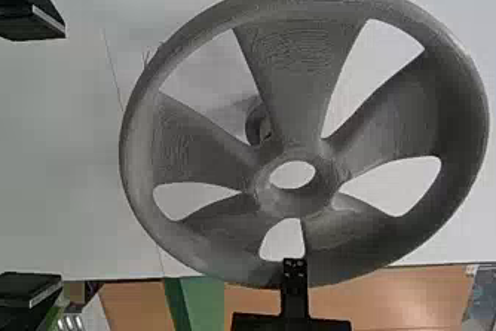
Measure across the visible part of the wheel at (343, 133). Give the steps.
True size ≈ 25.4 cm
Edges: (122, 133), (487, 133)
Size in pixels = 487 - 122 = 365 px
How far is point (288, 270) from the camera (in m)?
0.32
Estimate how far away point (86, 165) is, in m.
0.48
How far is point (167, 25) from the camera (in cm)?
38.4
